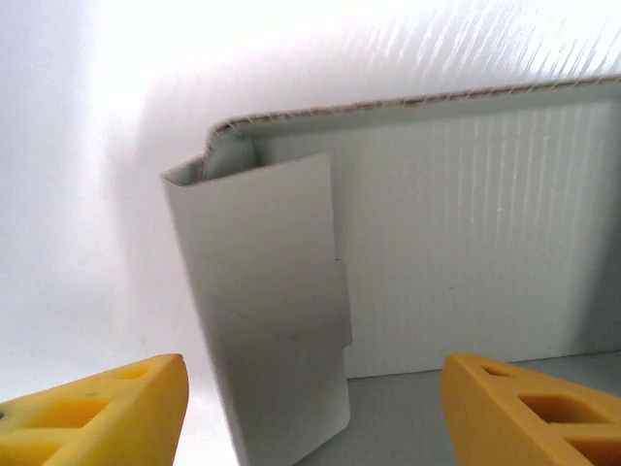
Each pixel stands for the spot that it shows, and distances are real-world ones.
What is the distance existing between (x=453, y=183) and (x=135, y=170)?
10.4 centimetres

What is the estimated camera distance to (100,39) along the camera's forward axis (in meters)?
0.109

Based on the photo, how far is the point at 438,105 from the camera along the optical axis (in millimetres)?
114

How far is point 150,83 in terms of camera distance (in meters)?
0.113

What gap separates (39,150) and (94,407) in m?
0.091

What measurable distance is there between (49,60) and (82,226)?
0.052 m

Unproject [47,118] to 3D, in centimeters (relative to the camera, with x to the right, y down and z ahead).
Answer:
(-8.1, -3.5, 11.6)

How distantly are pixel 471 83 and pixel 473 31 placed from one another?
0.56 inches

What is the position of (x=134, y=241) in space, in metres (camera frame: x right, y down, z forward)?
(-0.060, 0.003, 0.131)

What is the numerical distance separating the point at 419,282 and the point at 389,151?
1.91 inches

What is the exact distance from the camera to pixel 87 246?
0.132 metres

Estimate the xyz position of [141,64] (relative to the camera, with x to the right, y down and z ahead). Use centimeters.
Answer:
(-4.9, -5.0, 11.1)

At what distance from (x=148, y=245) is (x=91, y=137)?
39 millimetres

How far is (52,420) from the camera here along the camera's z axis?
65 millimetres

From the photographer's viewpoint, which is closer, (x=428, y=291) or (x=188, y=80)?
(x=188, y=80)

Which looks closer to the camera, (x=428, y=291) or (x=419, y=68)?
(x=419, y=68)

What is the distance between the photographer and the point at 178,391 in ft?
0.288

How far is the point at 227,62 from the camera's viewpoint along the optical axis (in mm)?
112

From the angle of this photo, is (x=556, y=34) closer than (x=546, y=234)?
Yes

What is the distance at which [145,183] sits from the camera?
124 millimetres

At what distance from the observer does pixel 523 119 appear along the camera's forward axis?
118mm
